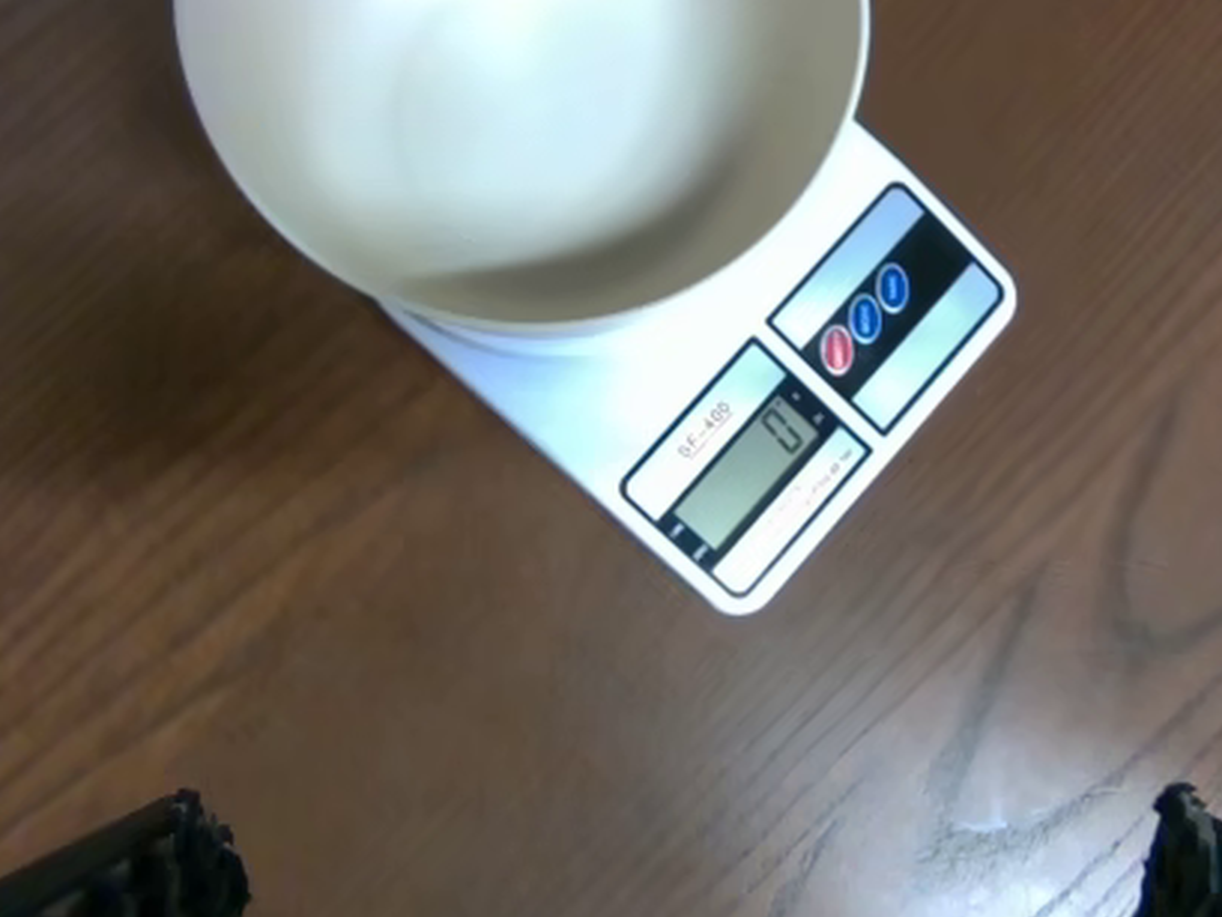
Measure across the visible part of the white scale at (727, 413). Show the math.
Physical size ~ 15.2 cm
Edge pixels: (565, 470), (869, 132)
Apparent size = sqrt((869 - 565)**2 + (470 - 132)**2) = 455 px
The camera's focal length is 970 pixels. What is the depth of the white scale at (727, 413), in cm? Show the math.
Distance = focal length * physical size / apparent size = 970 * 15.2 / 455 = 32.4 cm
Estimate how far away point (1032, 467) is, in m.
0.343
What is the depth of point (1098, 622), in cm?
34.1
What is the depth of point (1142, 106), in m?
0.357
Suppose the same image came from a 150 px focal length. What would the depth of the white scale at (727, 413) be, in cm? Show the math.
Distance = focal length * physical size / apparent size = 150 * 15.2 / 455 = 5.0 cm
